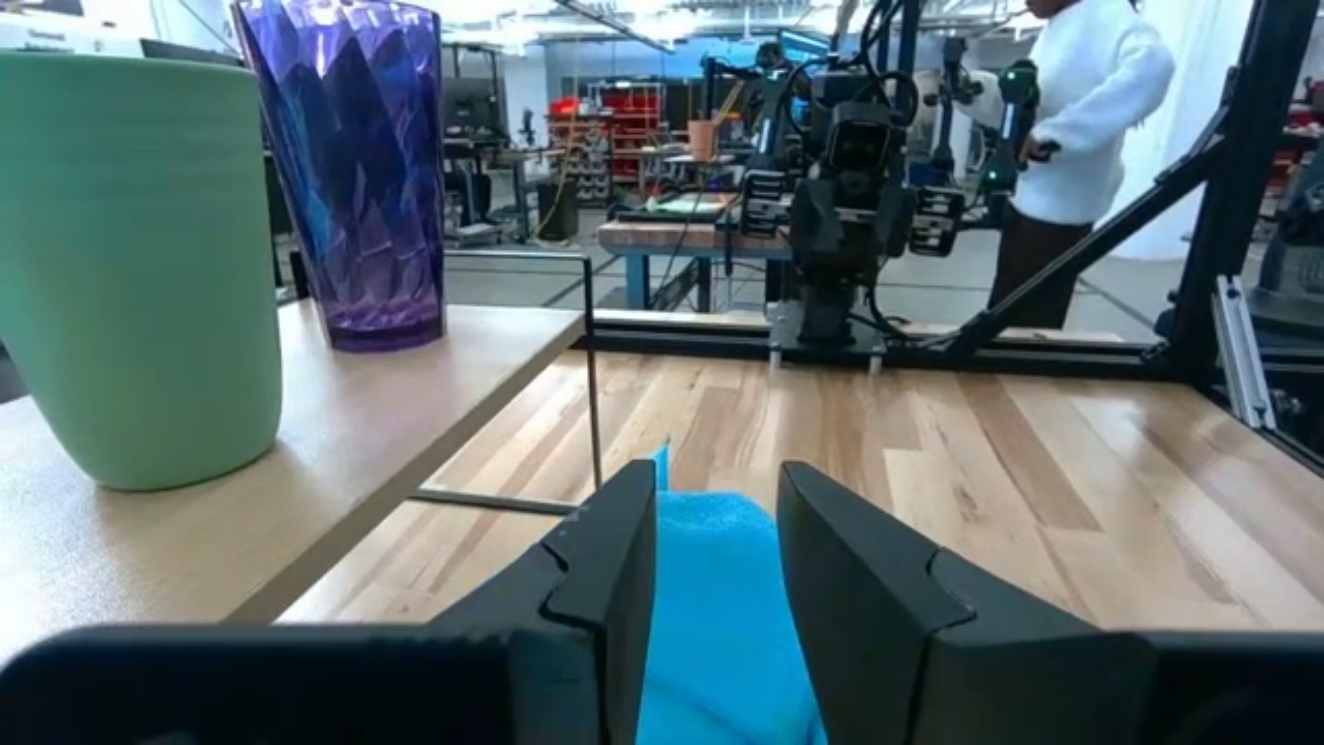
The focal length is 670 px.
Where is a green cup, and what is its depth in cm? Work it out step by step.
Pixel: (139, 334)
Endpoints: (140, 61), (140, 489)
Span in the image = 489 - 61 = 428 px
Real span ~ 12.3 cm
Depth = focal length * real span / span in the image = 670 * 12.3 / 428 = 19.3 cm
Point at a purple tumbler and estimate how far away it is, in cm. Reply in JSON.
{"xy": [342, 54], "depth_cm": 28.8}
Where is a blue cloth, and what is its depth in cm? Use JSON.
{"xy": [729, 694], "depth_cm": 29.0}
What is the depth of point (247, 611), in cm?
15.9
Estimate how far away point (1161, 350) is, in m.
0.679
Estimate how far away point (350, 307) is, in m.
0.332
